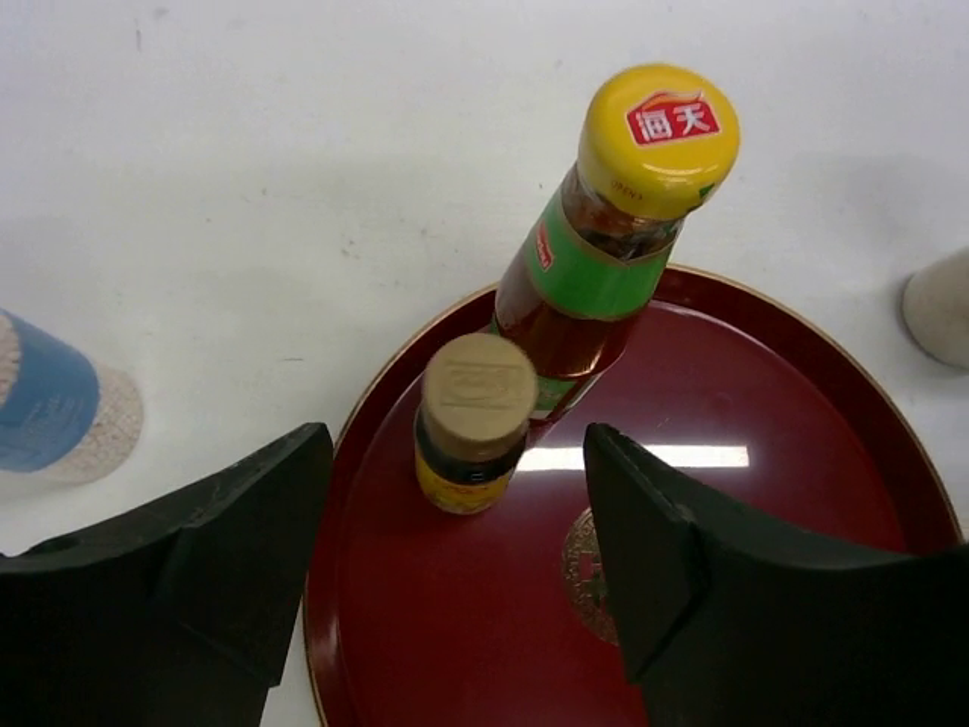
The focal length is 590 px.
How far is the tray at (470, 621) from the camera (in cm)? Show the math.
Physical span ≈ 29.0 cm
Opposite edges: (308, 655), (837, 348)
Apparent span = √((837 - 308)² + (655 - 348)²) = 612 px
Depth = focal length × physical span / apparent span = 590 × 29.0 / 612 = 28.0 cm
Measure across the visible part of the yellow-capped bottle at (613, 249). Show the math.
Physical span ≈ 3.6 cm
Opposite edges: (545, 209), (659, 277)
Apparent span = √((659 - 545)² + (277 - 209)²) = 133 px
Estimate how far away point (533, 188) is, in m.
0.34
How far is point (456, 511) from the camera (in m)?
0.26
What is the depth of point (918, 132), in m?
0.37
